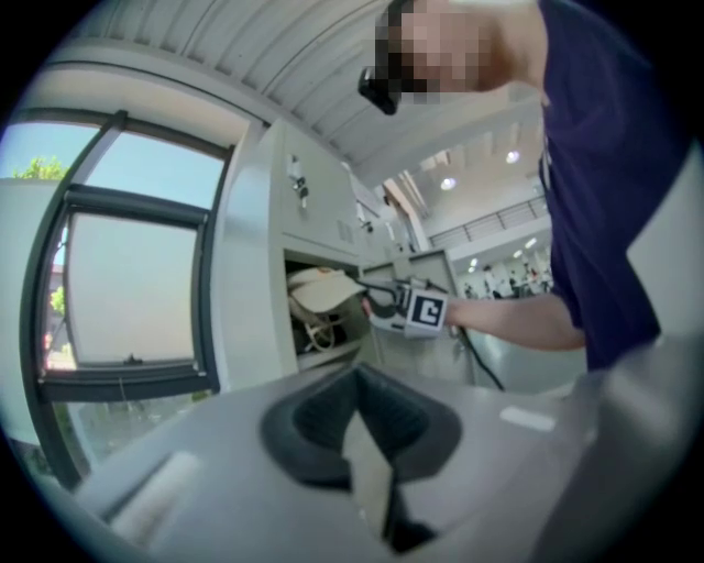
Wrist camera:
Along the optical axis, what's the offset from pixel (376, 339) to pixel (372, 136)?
About 3.1 feet.
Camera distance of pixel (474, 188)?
15.4 feet.
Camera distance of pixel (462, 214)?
It's about 16.6 feet away.
